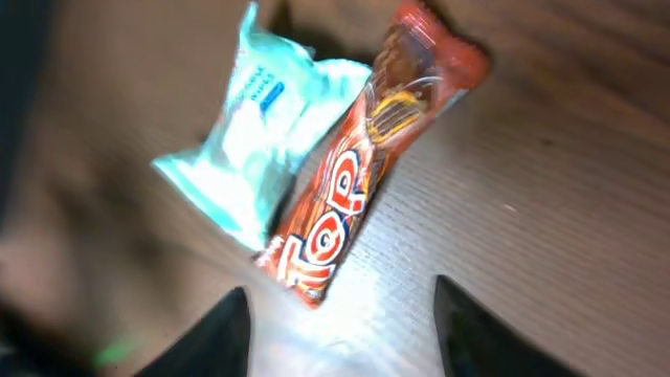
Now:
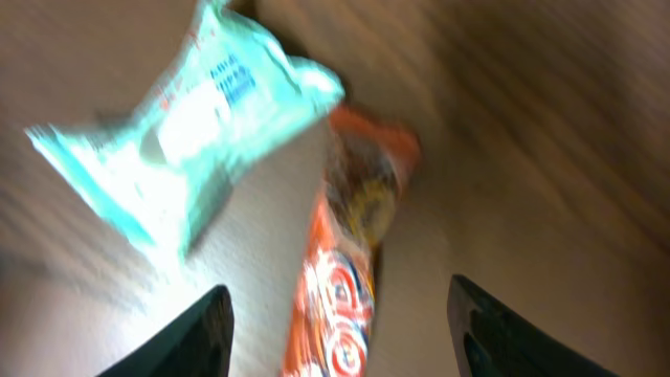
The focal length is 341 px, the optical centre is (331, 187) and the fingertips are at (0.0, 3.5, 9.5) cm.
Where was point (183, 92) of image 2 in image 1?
[233, 109]
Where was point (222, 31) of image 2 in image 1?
[251, 48]
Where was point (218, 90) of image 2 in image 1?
[253, 100]
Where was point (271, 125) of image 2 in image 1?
[302, 118]
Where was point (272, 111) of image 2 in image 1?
[301, 107]
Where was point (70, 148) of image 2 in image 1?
[179, 166]
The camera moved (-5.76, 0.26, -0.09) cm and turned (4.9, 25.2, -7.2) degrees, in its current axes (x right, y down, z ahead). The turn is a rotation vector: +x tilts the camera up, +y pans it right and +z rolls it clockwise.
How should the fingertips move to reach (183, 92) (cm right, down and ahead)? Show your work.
Same point in image 1: (233, 109)
Lens distortion: small
Corrected for the turn = (233, 109) rotated by (-4.9, -25.2, 7.2) degrees = (50, 98)
Shift in x = 50 - 183 = -133 px
Pixels from centre = 50 - 331 = -281 px
Depth = (focal length × move right - pixels from centre × move ahead) / shift = (341 × (-5.76) - (-281) × (-0.09)) / (-133) = (-1964.16 - 25.29) / (-133) = -1989.45 / (-133) = 15.0 cm
Right of the camera = (x - centre x) × depth / focal length = (183 - 331) × 15.0 / 341 = -6.5 cm
Down from the camera = (y - centre y) × depth / focal length = (92 - 187) × 15.0 / 341 = -4.2 cm
From the fingertips = (right, down, depth) - fingertips = (-6.5, -4.2, 15.0) - (0.0, 3.5, 9.5) = (-6.5, -7.7, 5.5) cm
Is that point where the fingertips would close? no
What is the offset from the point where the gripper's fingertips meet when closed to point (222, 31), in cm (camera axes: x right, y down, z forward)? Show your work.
Same point in image 1: (251, 48)
Lens distortion: small
Corrected for the turn = (251, 48) rotated by (-4.9, -25.2, 7.2) degrees = (90, 34)
Shift in x = 90 - 222 = -132 px
Pixels from centre = 90 - 331 = -241 px
Depth = (focal length × move right - pixels from centre × move ahead) / shift = (341 × (-5.76) - (-241) × (-0.09)) / (-132) = (-1964.16 - 21.69) / (-132) = -1985.85 / (-132) = 15.0 cm
Right of the camera = (x - centre x) × depth / focal length = (222 - 331) × 15.0 / 341 = -4.8 cm
Down from the camera = (y - centre y) × depth / focal length = (31 - 187) × 15.0 / 341 = -6.9 cm
From the fingertips = (right, down, depth) - fingertips = (-4.8, -6.9, 15.0) - (0.0, 3.5, 9.5) = (-4.8, -10.4, 5.5) cm
Is that point where the fingertips would close? no
